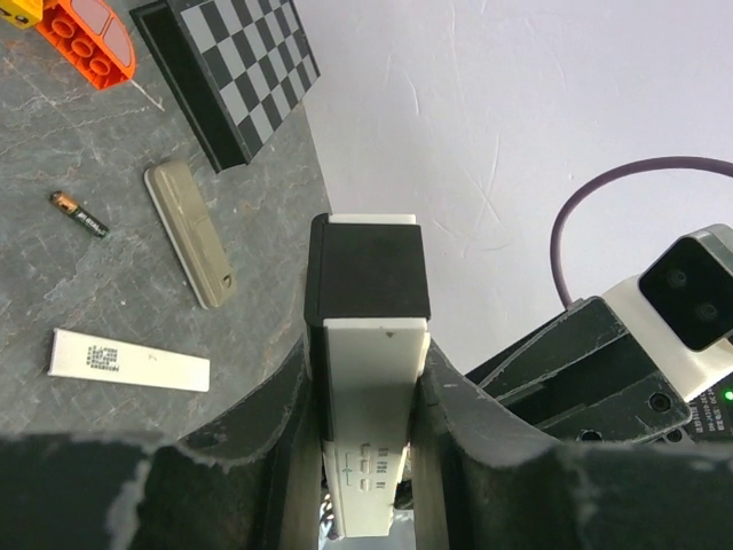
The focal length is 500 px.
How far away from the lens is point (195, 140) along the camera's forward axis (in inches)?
19.02

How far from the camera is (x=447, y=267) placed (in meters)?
0.815

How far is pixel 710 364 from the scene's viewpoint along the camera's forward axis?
0.694 ft

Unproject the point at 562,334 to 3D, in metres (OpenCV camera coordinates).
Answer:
(0.086, 0.026, 0.214)

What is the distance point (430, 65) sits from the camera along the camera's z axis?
73.9cm

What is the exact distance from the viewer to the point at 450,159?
76.8cm

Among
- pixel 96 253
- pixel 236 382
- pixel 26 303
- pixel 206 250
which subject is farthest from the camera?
pixel 236 382

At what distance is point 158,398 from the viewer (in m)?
0.382

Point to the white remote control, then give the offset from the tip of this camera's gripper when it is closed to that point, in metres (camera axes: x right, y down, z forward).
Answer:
(375, 441), offset (0.002, 0.022, -0.026)

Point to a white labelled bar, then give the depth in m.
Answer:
[128, 361], 0.358 m

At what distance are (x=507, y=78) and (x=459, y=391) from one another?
720 mm

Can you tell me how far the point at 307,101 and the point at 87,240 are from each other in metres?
0.524

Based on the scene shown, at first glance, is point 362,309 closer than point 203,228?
Yes

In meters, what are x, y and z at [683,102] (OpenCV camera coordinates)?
(0.435, -0.237, 0.668)

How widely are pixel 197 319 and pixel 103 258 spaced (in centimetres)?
10.7

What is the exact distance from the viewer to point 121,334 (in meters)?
0.361

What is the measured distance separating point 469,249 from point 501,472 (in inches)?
30.43

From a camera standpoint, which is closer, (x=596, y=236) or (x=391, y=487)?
(x=391, y=487)

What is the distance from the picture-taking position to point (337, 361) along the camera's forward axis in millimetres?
97

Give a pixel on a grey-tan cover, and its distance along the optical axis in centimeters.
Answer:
(187,232), 42.2 centimeters
